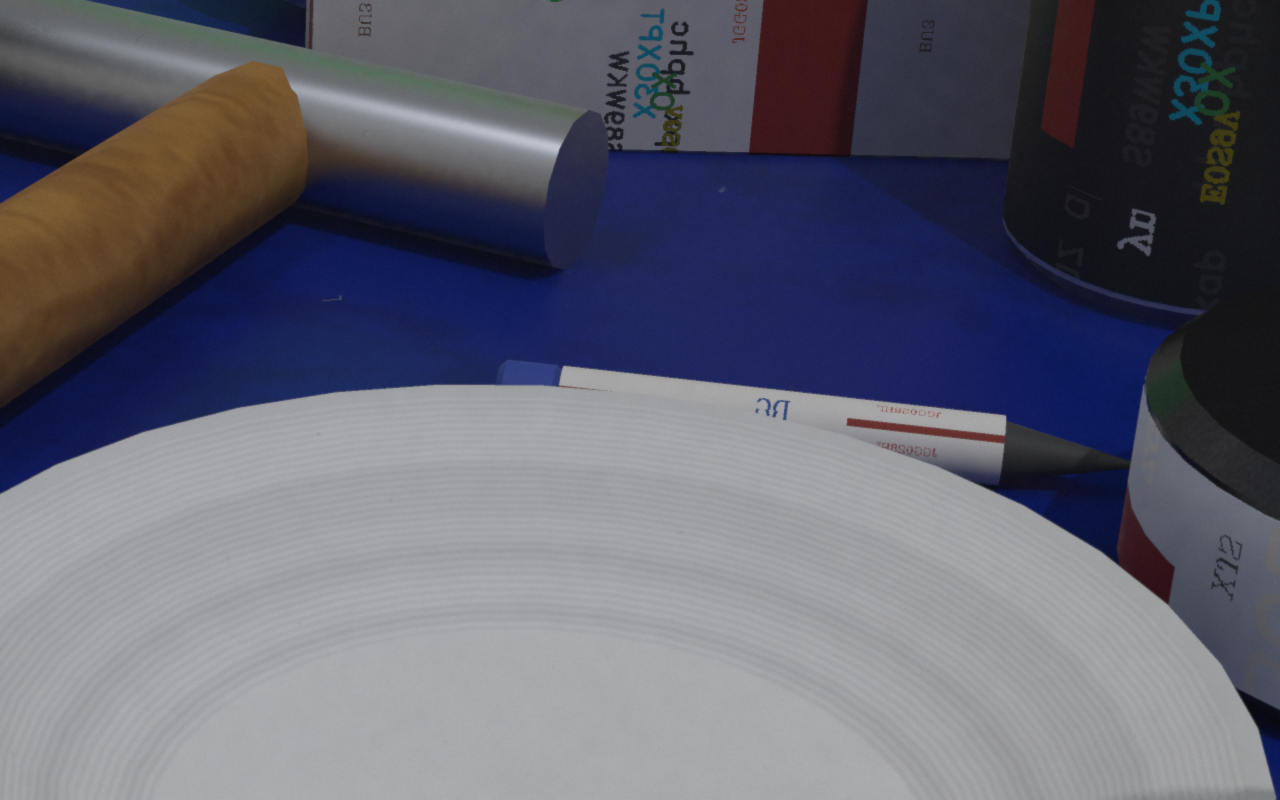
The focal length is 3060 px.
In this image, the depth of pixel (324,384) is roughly 46.2 cm.
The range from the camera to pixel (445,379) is 46.7 cm.
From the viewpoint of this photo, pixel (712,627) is 39.4 cm away.
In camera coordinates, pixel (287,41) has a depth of 59.5 cm.
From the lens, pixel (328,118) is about 50.3 cm away.
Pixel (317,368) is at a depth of 46.7 cm.
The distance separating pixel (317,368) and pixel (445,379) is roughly 2.0 cm.
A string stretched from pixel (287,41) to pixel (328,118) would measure 9.6 cm.
